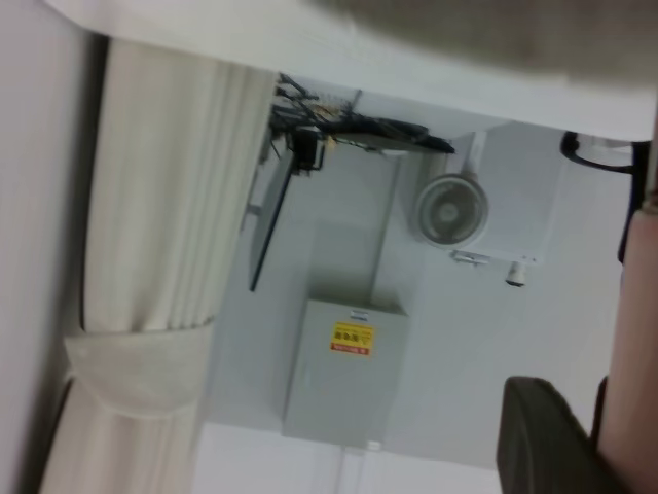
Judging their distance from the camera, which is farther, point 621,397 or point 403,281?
point 403,281

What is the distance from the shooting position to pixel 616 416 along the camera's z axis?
0.388ft

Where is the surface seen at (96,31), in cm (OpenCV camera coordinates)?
(-23.1, -22.5, 64.3)

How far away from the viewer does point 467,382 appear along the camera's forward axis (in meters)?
3.129

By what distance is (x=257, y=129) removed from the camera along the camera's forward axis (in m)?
0.815

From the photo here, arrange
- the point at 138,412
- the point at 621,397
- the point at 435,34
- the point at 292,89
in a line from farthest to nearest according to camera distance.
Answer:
the point at 292,89 → the point at 138,412 → the point at 435,34 → the point at 621,397

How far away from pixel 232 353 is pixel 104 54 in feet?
8.064

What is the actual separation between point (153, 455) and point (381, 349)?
2371 mm

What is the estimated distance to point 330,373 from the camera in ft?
10.012

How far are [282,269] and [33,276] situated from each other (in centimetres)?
238.6

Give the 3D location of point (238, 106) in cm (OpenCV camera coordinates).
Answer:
(-10.6, -18.1, 77.5)

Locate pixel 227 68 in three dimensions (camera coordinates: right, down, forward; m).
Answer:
(-0.111, -0.214, 0.730)

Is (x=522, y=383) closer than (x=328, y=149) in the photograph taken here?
Yes

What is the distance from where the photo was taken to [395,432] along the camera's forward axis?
314.0cm

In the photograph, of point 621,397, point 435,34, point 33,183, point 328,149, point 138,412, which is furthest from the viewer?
point 328,149

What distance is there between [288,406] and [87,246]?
2.473 metres

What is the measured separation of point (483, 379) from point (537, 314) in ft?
1.363

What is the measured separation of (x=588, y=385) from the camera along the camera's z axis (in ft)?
10.360

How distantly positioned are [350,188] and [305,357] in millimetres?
847

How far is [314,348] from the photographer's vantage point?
3036 mm

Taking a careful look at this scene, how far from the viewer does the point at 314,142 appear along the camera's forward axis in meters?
2.071

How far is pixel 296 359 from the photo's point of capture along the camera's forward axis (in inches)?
119.80

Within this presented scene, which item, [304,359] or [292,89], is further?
[304,359]
